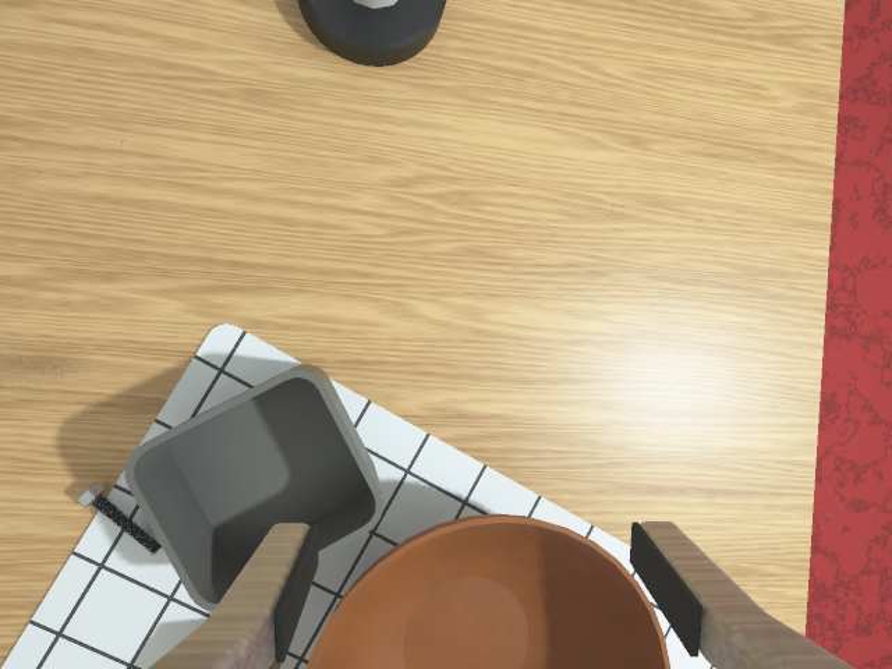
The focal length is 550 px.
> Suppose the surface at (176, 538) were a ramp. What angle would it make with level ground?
89°.
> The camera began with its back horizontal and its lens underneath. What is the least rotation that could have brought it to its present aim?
10°.
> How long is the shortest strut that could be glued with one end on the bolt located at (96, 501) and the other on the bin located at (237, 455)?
2.2 centimeters.
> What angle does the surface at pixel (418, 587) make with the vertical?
76°.
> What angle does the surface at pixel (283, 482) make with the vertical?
90°.
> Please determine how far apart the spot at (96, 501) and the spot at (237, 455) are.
7.5 centimeters.
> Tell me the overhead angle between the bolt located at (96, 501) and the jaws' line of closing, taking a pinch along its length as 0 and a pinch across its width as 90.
43°.
